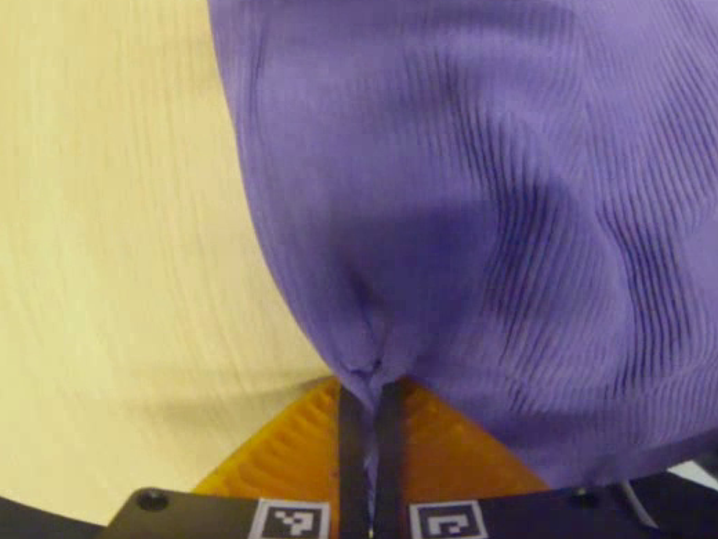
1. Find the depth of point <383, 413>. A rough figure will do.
Approximately 5 in.
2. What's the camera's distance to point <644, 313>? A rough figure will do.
Approximately 5 in.
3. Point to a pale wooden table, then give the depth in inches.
<42, 162>, 6 in
